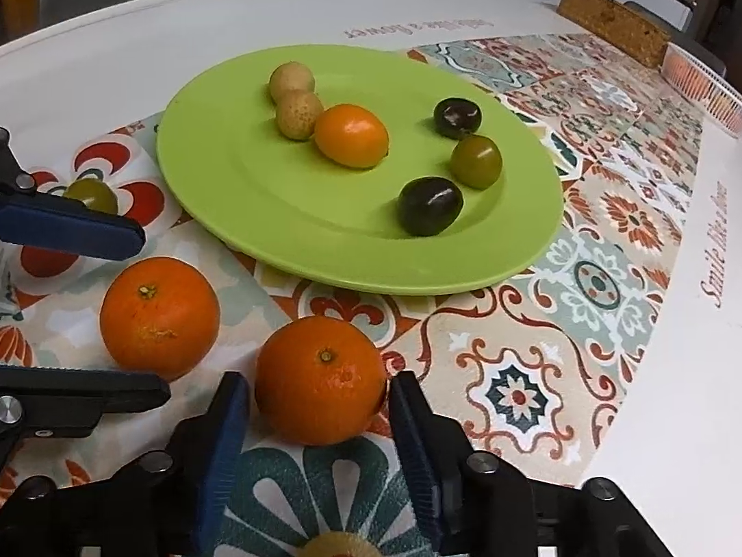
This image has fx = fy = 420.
[request] Is the gripper opening of 2 centimetres too narrow to fit around the small orange fruit located at 352,135?
Options: No | Yes
[reply] Yes
[request] Which horizontal direction does the green plate located at 306,215 take toward the green fruit located at 477,159 in this image, right or left?
Options: right | left
[reply] right
[request] To reach the small orange fruit located at 352,135, does the green fruit located at 477,159 need to go left or right, judging by the image?
Options: right | left
[reply] left
